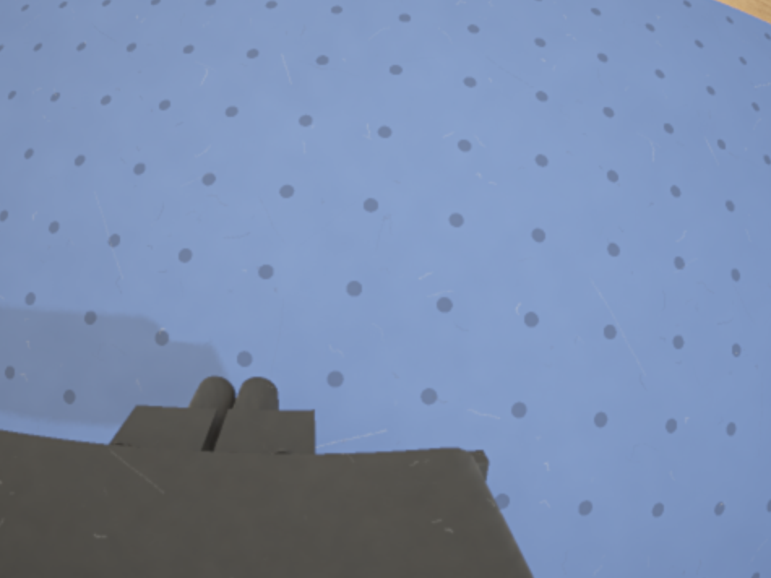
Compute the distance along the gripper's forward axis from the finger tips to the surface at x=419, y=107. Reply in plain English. 6.7cm.
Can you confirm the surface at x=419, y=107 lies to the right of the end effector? yes
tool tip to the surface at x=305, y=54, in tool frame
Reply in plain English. 1.9cm right, 11.8cm up and 8.5cm forward from the fingertips.
